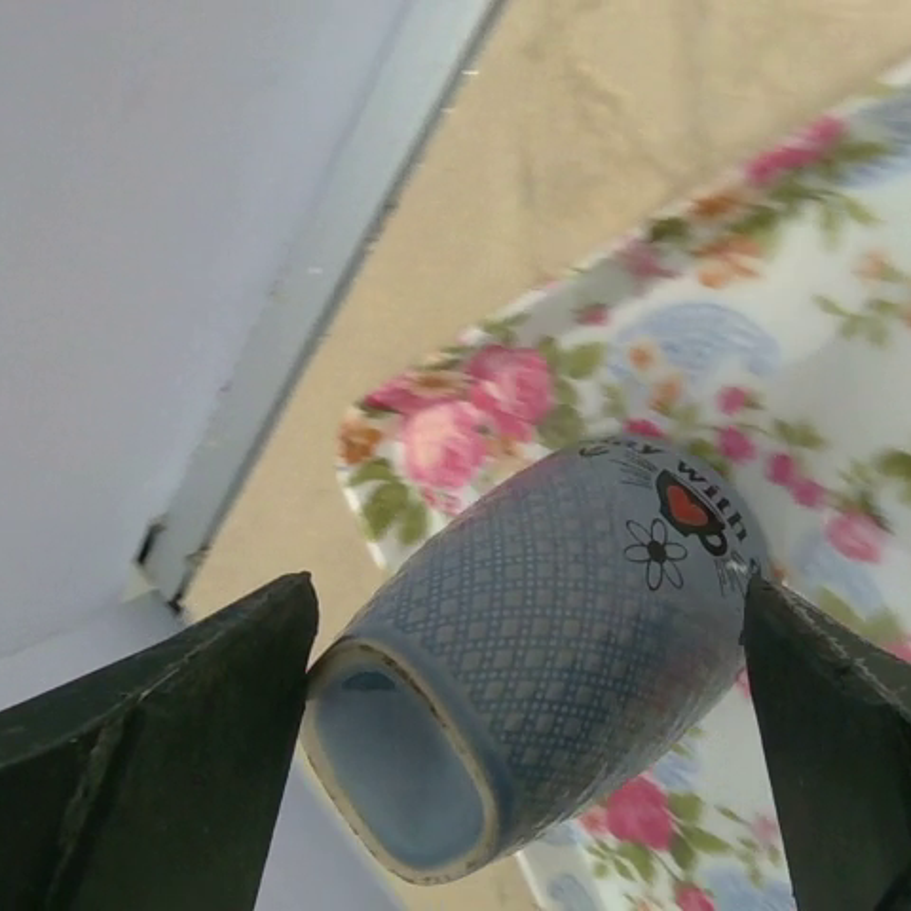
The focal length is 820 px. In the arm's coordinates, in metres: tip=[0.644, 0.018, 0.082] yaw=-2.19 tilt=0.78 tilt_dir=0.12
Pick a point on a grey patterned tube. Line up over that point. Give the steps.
Grey patterned tube: pixel (574, 570)
Spot straight below the gripper: (530, 596)
Offset right in the image ≈ 0.008 m
Offset up in the image ≈ 0.007 m
Image right, in the arm's axes = (cos(yaw), sin(yaw)) = (cos(-2.19), sin(-2.19)) = (-0.580, -0.814)
Image up, in the arm's axes = (-sin(yaw), cos(yaw)) = (0.814, -0.580)
Move = offset right × image right + offset up × image up = 0.008 × (-0.580, -0.814) + 0.007 × (0.814, -0.580) = (0.001, -0.011) m
Target = tip + move = (0.644, 0.018) + (0.001, -0.011) = (0.645, 0.007) m
Distance to move = √(0.001² + (-0.011)²) = 0.011 m
Lined up before the move (within 0.02 m)? 0.011 < 0.02, so yes
